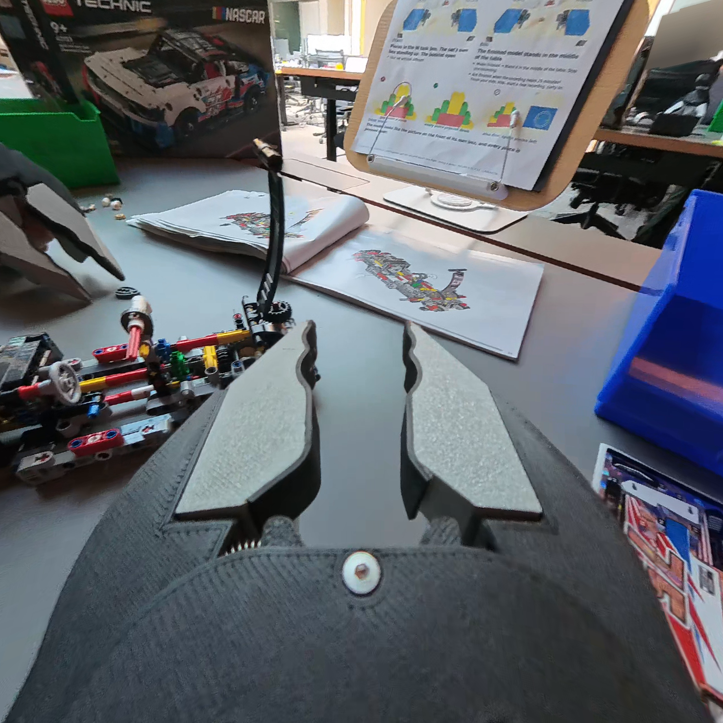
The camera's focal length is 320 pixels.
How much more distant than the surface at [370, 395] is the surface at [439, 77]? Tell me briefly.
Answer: I'd say 193 millimetres.
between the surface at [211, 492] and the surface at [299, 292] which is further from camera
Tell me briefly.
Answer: The farther one is the surface at [299, 292].
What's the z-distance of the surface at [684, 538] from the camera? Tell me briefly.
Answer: 173 millimetres.
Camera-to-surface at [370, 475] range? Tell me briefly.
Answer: Depth: 189 millimetres.
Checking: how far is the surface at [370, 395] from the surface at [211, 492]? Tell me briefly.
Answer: Looks like 173 millimetres.
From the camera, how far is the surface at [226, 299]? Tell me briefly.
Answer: That's 315 millimetres.
